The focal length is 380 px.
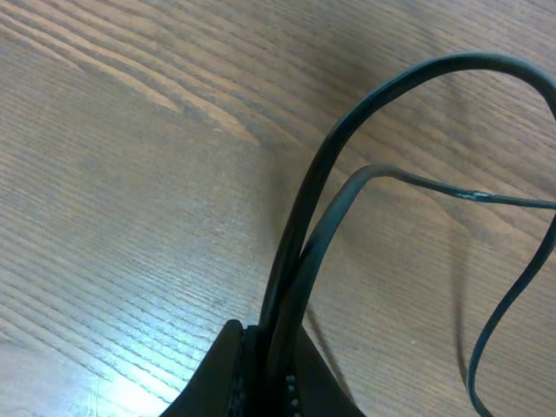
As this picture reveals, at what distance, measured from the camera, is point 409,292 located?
0.261 metres

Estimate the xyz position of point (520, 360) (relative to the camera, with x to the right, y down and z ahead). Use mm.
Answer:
(167, 105, 263)

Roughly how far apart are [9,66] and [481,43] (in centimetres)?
34.5

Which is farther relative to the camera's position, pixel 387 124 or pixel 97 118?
pixel 387 124

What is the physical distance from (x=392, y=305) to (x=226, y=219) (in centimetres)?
12.7

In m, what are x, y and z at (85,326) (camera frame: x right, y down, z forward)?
(-0.125, 0.076, 0.238)

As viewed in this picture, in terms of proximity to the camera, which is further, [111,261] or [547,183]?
[547,183]

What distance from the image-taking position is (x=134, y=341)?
0.240 m

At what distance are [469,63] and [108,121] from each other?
268 millimetres

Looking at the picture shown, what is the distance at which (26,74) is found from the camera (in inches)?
9.98

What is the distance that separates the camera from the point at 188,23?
0.270 meters

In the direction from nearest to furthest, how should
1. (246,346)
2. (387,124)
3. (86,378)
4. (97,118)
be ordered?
(246,346) < (86,378) < (97,118) < (387,124)

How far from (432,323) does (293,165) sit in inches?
5.71

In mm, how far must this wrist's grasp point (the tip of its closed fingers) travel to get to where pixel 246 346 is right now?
12

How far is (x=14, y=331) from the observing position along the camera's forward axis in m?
0.233

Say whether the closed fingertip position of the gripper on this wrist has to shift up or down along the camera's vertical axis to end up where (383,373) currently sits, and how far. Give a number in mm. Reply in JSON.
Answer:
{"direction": "down", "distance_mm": 77}

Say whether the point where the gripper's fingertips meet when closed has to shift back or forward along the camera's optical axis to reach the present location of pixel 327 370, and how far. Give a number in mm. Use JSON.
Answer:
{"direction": "back", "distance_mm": 25}

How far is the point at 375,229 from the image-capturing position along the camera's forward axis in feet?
0.868

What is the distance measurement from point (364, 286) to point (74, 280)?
0.633ft

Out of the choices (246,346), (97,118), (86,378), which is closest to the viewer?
(246,346)

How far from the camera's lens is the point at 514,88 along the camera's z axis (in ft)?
0.946

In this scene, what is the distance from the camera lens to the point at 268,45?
0.898ft

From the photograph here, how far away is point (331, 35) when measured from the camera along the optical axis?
279 millimetres

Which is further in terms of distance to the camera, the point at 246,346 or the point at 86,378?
the point at 86,378

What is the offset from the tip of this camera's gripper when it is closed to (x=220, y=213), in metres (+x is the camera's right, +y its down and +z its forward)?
(-0.035, -0.030, 0.160)

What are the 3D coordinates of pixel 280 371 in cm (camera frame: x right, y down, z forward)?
(0.1, 3.4, 7.8)

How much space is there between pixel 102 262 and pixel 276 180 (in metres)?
0.128
